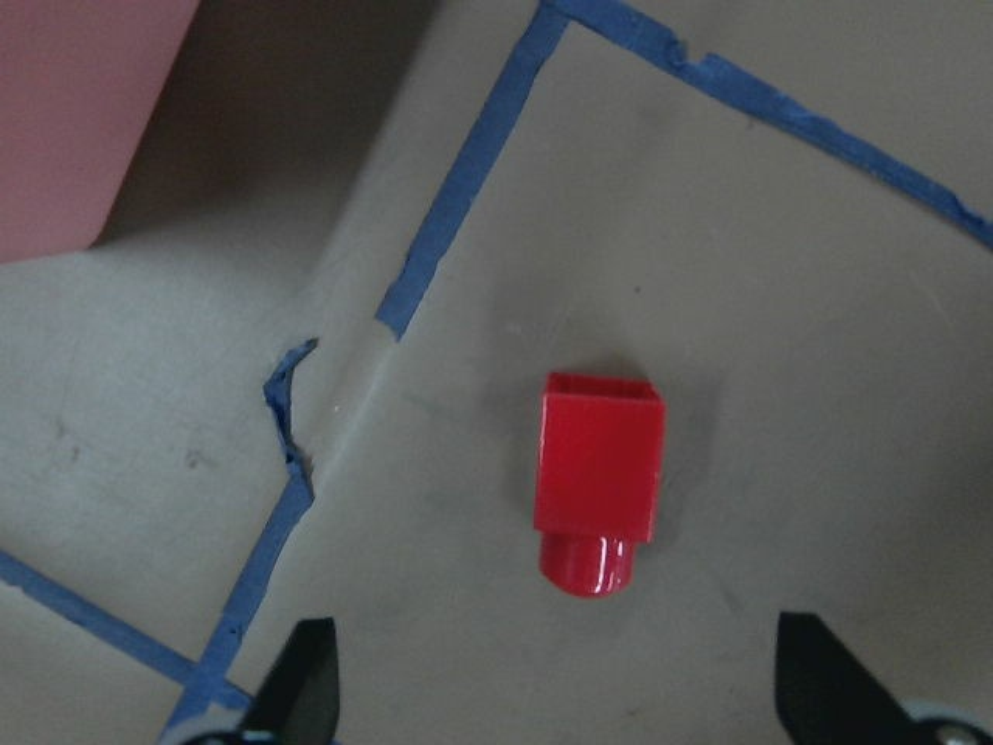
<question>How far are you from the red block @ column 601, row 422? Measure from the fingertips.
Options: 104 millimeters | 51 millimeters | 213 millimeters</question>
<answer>51 millimeters</answer>
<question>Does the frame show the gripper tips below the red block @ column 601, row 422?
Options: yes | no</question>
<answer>yes</answer>
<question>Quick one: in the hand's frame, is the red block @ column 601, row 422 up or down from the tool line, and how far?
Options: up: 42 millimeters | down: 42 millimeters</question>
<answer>up: 42 millimeters</answer>
